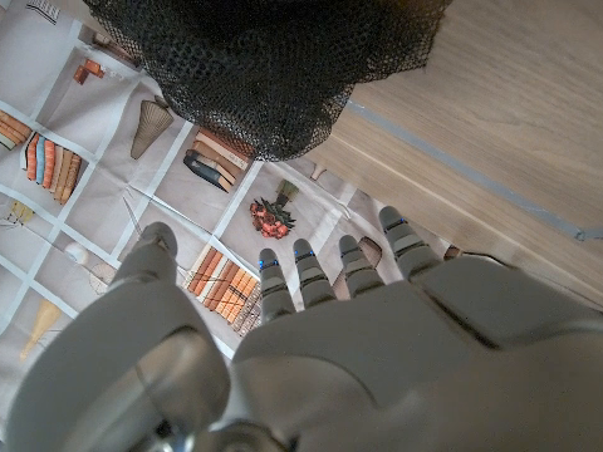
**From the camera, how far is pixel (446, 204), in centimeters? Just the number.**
41.5

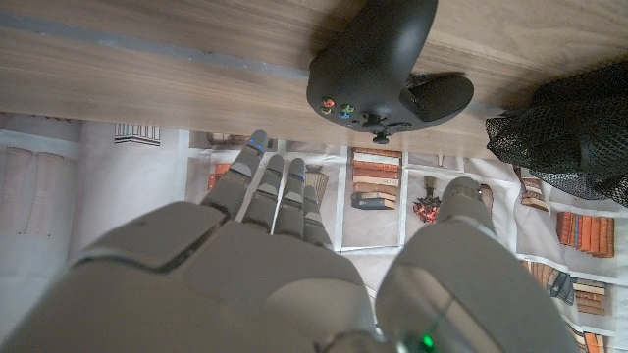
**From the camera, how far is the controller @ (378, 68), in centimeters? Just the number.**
12.3

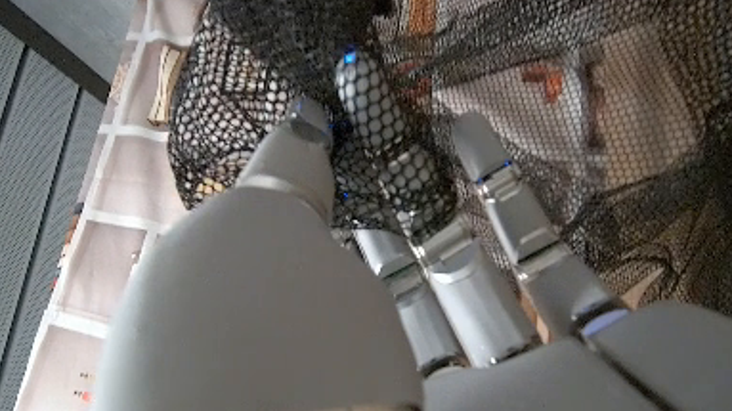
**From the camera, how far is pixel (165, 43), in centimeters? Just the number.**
88.5

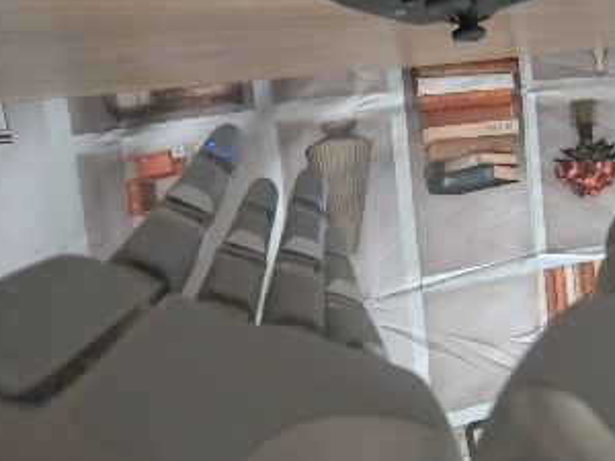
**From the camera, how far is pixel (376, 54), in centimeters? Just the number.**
42.5

